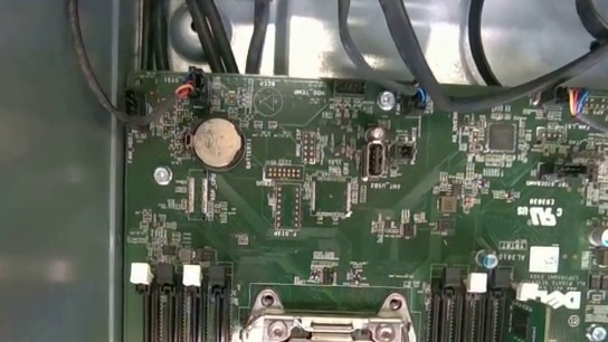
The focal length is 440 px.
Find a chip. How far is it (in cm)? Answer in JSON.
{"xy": [502, 133], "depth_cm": 19.5}
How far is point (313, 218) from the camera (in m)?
0.19
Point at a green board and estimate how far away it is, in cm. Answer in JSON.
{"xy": [291, 220], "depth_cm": 19.4}
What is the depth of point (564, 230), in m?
0.20
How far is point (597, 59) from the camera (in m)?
0.18
